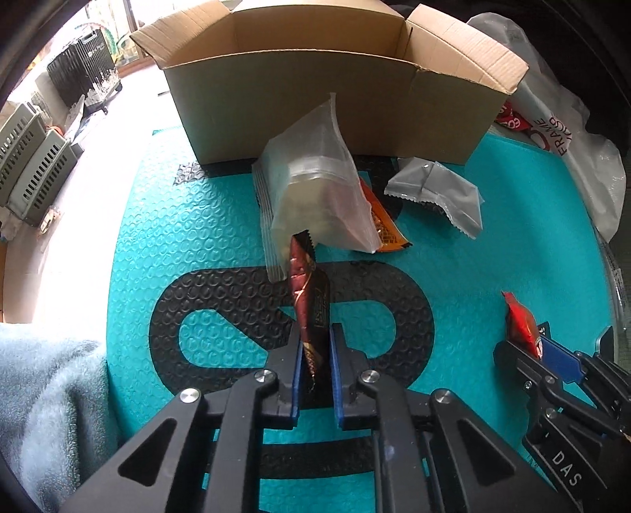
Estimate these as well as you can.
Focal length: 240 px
Question: Estimate the camera's range to the spot at column 336, row 149.
A) 0.052 m
B) 0.103 m
C) 0.205 m
Answer: B

Question: Estimate the distance between the camera and the spot at column 308, row 443.
A) 0.195 m
B) 0.056 m
C) 0.104 m
Answer: C

Question: Find the depth of the spot at column 346, row 150.
A) 0.067 m
B) 0.104 m
C) 0.043 m
D) 0.162 m
Answer: B

Question: does the camera sit more than 0.06 m from the spot at column 204, row 77
A) Yes
B) No
Answer: A

Question: Depth of the spot at column 444, row 383 from the viewer?
A) 0.272 m
B) 0.116 m
C) 0.076 m
D) 0.178 m
Answer: B

Question: How far does the spot at column 314, row 65 lie from the point of view of this shot?
A) 0.058 m
B) 0.093 m
Answer: B

